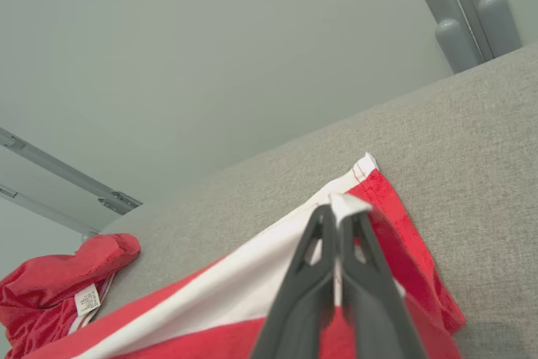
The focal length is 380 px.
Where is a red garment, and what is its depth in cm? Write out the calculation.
Position in the image: (30, 300)
Edges: (42, 257), (76, 316)
Size in pixels = sqrt((76 - 42)^2 + (316 - 257)^2) = 68 px
Real size: about 7.8 cm
Depth = focal length * real size / size in pixels = 380 * 7.8 / 68 = 43.6 cm
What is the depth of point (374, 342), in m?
0.066
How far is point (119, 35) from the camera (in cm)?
65.4
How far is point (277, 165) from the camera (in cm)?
39.0
